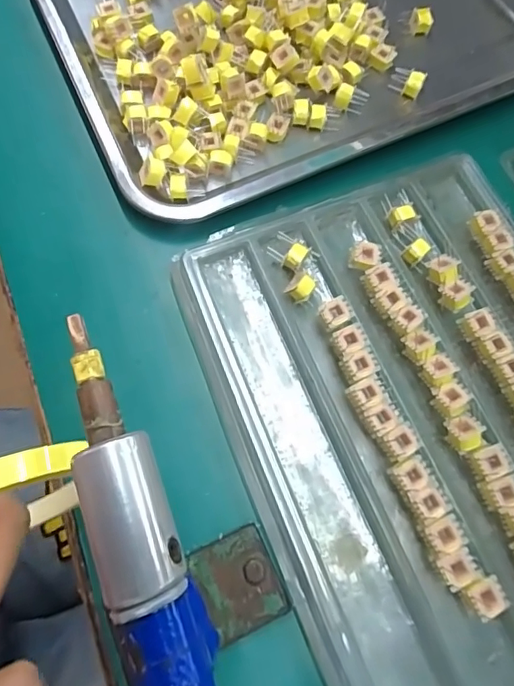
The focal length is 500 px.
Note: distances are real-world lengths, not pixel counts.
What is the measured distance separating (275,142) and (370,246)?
0.339 feet

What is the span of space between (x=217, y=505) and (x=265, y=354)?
0.08 metres

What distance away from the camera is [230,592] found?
26.5cm

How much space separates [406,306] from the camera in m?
0.28

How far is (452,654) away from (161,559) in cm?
18.0

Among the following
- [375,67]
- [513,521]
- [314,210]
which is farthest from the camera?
[375,67]

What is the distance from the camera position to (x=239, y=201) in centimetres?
30.0

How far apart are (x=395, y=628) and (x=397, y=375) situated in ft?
0.39

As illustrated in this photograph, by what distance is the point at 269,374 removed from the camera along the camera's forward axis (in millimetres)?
287

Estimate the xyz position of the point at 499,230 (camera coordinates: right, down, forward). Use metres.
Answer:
(0.144, -0.069, 0.299)

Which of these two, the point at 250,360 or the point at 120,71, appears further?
the point at 120,71

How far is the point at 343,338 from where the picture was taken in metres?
0.28

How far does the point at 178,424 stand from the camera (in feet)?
0.95

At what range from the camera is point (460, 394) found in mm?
274

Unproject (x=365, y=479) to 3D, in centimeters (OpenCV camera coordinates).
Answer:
(5.4, 6.6, 27.6)

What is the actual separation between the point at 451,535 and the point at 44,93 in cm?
36.3

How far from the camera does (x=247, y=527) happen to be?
10.81 inches

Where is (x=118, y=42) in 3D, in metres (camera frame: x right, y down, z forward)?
(-0.098, -0.212, 0.318)

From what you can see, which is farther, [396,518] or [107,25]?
[107,25]

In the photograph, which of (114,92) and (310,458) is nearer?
(310,458)

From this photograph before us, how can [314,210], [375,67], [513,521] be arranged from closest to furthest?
[513,521] < [314,210] < [375,67]

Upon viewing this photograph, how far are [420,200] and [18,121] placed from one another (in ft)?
0.91

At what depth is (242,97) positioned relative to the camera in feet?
1.05
